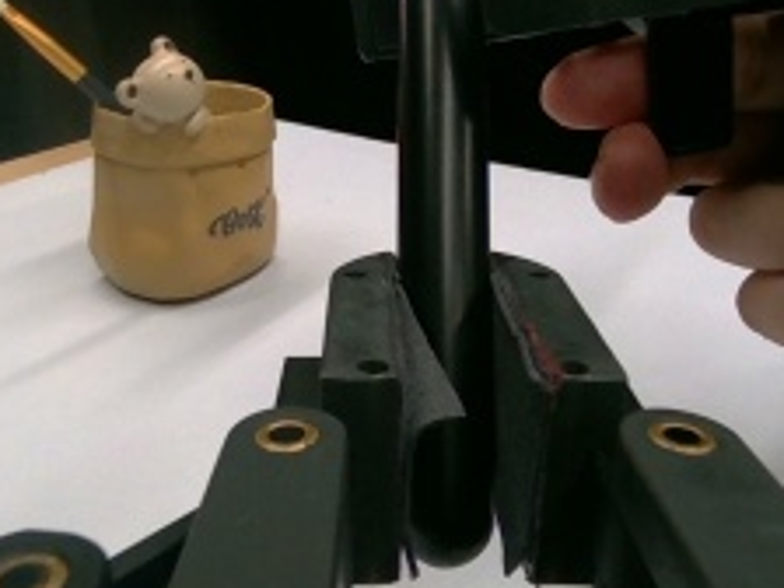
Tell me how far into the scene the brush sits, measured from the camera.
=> 87 mm
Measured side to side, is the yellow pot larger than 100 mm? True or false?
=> false
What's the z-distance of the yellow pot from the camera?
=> 304 mm
